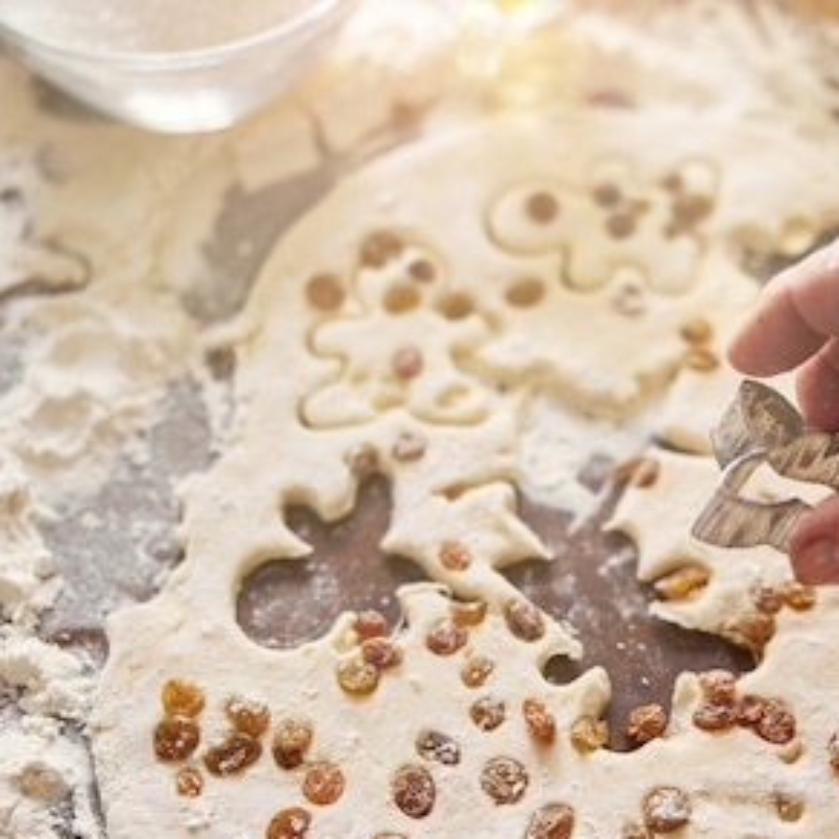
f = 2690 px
<question>depth of the flower-shaped dough cutout seen at x=615, y=223
Use millimeters. Digits only.</question>
<answer>777</answer>
